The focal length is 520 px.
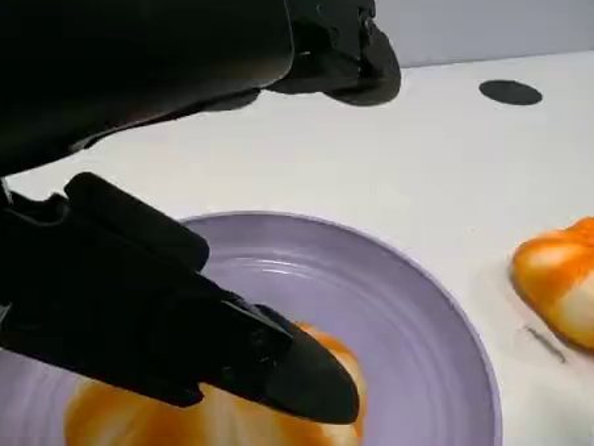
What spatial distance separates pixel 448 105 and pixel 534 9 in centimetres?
13.9

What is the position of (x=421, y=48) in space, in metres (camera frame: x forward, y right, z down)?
(0.449, 0.109, -0.154)

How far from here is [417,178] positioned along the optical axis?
332 millimetres

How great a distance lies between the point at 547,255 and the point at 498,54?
298 mm

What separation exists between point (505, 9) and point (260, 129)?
0.246 meters

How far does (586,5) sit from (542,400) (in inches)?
15.80

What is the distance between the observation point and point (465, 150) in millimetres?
356

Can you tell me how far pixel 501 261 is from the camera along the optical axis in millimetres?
274

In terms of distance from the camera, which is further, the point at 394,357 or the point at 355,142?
the point at 355,142

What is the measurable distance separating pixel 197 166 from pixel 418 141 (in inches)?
6.10

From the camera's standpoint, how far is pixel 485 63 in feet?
1.530

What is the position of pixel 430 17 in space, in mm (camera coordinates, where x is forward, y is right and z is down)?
(431, 113, -174)

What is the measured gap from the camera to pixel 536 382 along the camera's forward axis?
0.218m

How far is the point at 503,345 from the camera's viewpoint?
23.2 cm

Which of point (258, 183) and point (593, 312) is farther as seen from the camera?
point (258, 183)

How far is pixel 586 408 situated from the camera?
0.208 metres

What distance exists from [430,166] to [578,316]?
148 mm

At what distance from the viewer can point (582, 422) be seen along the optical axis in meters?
0.203

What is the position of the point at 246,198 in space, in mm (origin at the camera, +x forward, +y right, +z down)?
(318, -31, -16)

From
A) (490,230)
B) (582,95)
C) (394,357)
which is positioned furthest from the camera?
(582,95)

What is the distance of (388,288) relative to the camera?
0.233 metres

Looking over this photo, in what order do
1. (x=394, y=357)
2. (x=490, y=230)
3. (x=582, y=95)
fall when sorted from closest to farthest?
(x=394, y=357), (x=490, y=230), (x=582, y=95)

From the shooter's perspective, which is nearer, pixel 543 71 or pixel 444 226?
pixel 444 226
